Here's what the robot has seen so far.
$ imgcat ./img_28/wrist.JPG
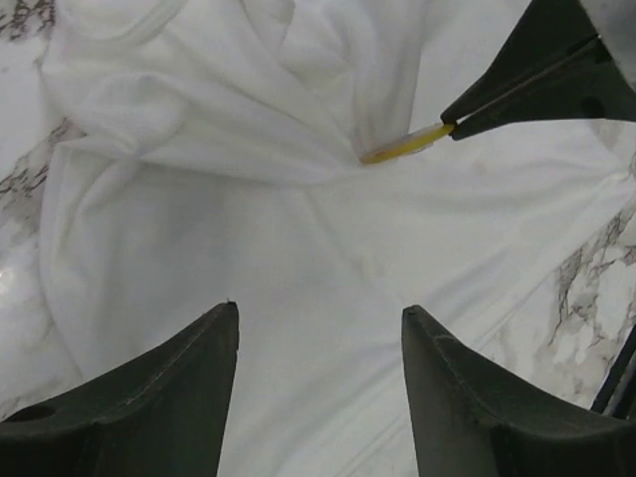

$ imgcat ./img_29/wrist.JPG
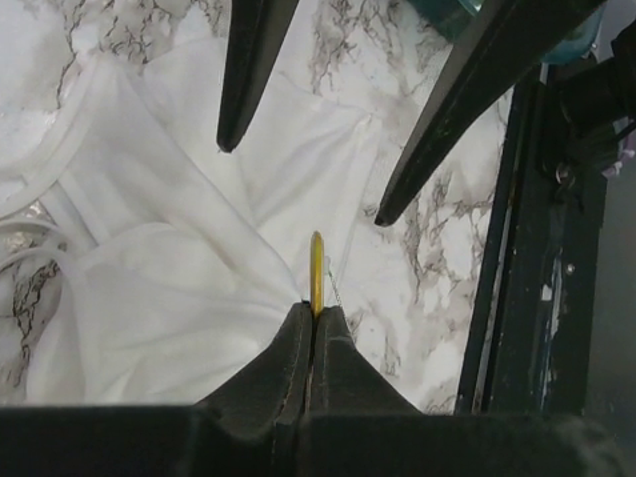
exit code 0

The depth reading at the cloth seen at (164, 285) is 28.3 cm.
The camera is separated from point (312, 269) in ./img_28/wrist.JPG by 25.2 cm.
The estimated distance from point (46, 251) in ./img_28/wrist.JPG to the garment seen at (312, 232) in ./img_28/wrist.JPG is 11.4 cm.
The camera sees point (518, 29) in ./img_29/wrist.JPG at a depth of 11.2 cm.
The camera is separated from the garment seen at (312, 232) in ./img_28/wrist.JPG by 25.3 cm.
